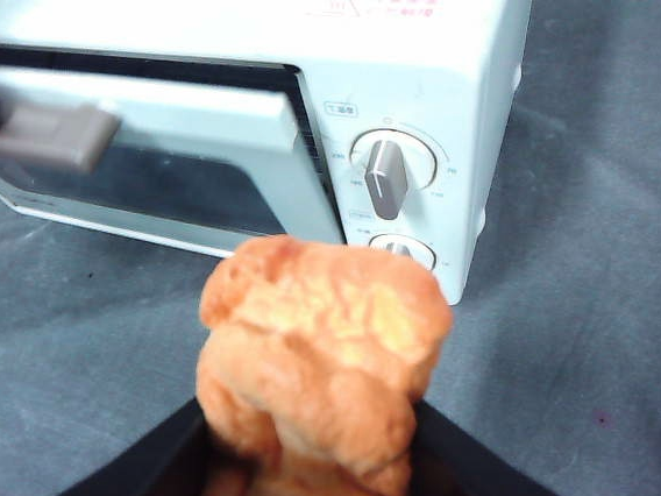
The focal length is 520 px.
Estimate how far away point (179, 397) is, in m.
0.355
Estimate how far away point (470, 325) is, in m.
0.339
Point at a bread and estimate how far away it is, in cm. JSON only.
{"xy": [318, 338], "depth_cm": 9.4}
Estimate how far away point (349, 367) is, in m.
0.092
